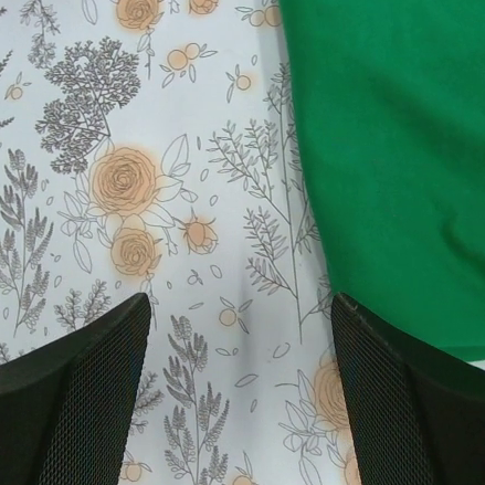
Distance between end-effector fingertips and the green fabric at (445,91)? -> approximately 0.151 metres
